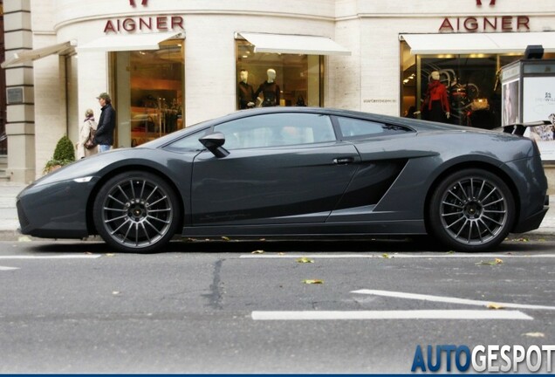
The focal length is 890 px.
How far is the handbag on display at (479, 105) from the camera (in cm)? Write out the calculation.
Edges: (470, 105), (488, 103)
Physical size ≈ 37.7 cm
Size in pixels = √((488 - 470)² + (105 - 103)²) = 18 px
Depth = focal length × physical size / size in pixels = 890 × 37.7 / 18 = 1864.1 cm
